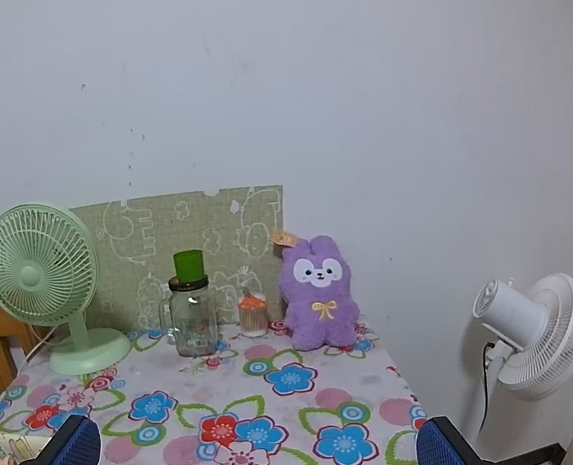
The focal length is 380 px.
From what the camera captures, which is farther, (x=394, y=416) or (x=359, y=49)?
(x=359, y=49)

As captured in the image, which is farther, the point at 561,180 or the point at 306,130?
the point at 561,180

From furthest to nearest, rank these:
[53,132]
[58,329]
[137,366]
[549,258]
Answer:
[549,258] > [58,329] > [53,132] > [137,366]

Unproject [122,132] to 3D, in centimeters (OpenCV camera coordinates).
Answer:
(-31.9, -21.3, 70.3)

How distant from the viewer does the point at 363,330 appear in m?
0.732

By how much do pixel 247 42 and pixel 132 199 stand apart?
1.281ft

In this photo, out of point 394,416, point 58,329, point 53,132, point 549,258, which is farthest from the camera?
point 549,258

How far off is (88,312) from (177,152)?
402mm

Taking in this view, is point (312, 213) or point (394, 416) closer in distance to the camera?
point (394, 416)

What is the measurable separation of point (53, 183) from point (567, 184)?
123.1 cm

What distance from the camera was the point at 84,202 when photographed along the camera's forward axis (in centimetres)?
71.7

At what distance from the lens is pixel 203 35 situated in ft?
2.240

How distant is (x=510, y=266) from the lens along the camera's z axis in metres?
0.843

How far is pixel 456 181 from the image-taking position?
31.13 inches

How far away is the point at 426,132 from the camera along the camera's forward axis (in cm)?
76.5

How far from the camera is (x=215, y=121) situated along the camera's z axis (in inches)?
28.37

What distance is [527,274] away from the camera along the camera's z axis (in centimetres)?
85.4

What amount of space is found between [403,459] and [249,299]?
1.356ft

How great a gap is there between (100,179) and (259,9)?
470mm

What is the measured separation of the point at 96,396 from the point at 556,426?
143.7cm

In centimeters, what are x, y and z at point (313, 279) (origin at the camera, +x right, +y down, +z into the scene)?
(4.9, 8.5, 69.1)

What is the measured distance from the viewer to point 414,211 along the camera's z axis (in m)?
0.794

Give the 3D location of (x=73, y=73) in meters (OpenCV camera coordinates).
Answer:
(-0.423, -0.355, 0.661)
